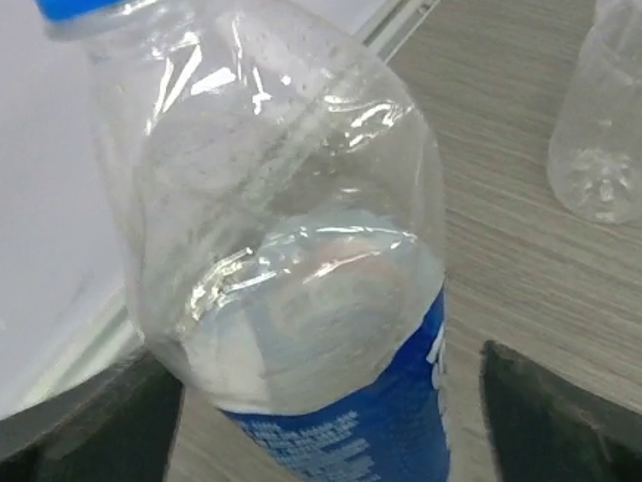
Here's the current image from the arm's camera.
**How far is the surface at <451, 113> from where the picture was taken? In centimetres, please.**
36.6 centimetres

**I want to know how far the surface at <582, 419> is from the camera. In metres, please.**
0.089 metres

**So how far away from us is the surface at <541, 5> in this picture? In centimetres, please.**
42.1 centimetres

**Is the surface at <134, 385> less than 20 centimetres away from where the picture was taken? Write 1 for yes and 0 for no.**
1

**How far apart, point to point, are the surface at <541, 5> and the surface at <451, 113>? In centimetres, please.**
13.0 centimetres

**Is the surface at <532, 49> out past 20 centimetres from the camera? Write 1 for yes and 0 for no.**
1

